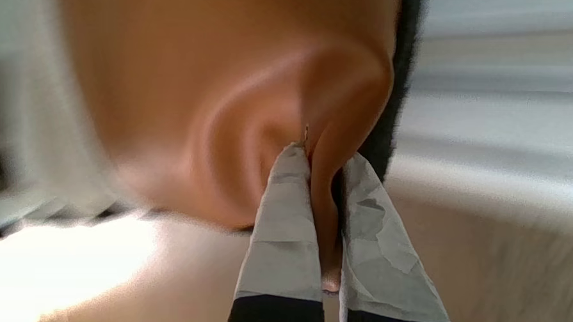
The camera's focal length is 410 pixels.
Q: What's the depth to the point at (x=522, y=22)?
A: About 0.270 meters.
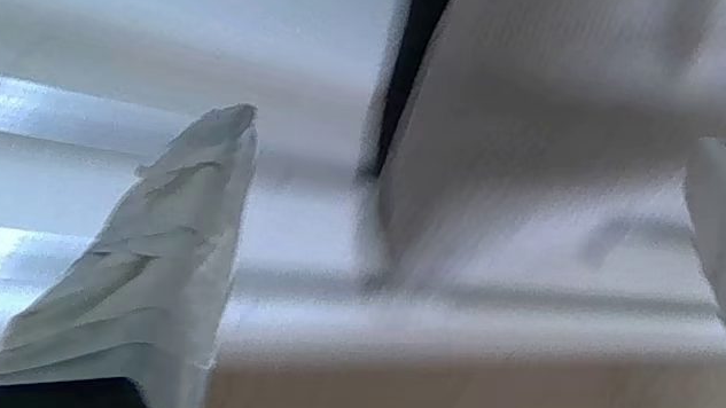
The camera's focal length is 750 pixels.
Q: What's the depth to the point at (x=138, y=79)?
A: About 0.213 meters.
